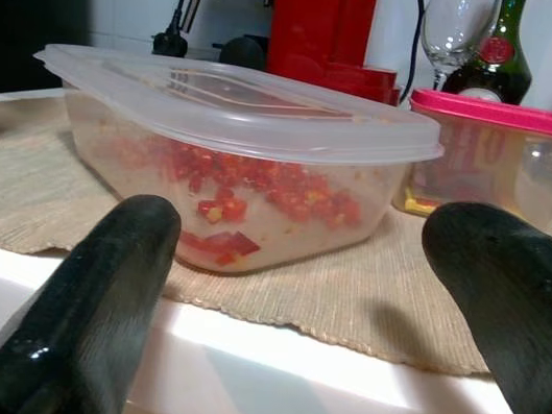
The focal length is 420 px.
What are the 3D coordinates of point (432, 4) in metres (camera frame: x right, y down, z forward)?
(0.176, -0.228, 0.466)

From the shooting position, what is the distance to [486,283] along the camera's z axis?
0.079 metres

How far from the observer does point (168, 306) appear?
0.128m

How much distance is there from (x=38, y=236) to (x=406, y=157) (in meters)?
0.132

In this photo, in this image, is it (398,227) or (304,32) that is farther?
(304,32)

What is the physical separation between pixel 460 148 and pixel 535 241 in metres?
0.157

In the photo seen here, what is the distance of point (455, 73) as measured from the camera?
1.578ft

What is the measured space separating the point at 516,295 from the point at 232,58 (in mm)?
400

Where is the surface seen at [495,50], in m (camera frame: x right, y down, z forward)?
(0.246, -0.176, 0.469)

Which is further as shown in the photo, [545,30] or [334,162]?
[545,30]

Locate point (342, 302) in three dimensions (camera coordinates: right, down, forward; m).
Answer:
(0.022, 0.032, 0.143)

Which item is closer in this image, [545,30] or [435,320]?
[435,320]

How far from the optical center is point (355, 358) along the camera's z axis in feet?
0.397

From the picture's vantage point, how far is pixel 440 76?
1.594 ft

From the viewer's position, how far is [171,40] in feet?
1.685

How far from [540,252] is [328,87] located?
1.227 ft

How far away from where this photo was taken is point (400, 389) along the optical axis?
0.372ft

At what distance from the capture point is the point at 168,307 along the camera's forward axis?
12.7 centimetres

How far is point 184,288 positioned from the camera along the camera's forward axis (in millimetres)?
135

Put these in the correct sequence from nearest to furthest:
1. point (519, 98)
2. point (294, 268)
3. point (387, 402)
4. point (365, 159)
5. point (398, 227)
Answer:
1. point (387, 402)
2. point (365, 159)
3. point (294, 268)
4. point (398, 227)
5. point (519, 98)

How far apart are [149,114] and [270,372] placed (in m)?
0.083

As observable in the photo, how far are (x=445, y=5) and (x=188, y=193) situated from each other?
45.5 cm

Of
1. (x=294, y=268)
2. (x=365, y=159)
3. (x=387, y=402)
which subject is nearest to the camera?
(x=387, y=402)
